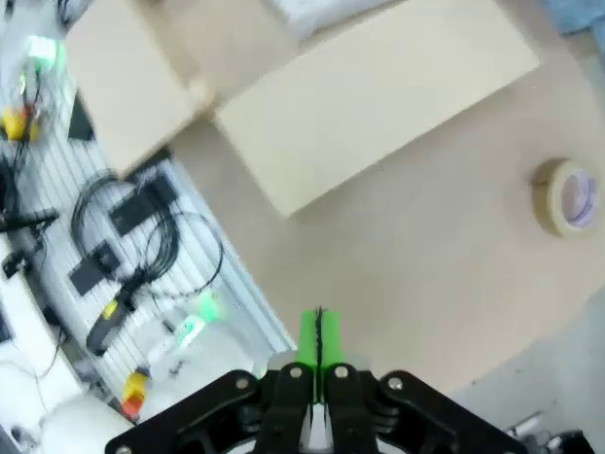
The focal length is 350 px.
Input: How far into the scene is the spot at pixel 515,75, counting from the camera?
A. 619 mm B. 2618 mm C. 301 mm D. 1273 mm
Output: C
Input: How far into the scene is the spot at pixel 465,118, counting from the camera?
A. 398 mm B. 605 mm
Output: A
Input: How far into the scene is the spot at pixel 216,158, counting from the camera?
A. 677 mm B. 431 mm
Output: B
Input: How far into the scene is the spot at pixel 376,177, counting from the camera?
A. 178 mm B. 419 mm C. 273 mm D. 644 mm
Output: B
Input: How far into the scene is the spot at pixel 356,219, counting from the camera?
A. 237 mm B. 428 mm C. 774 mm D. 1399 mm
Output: B
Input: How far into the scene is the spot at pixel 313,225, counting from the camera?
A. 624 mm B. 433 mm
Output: B
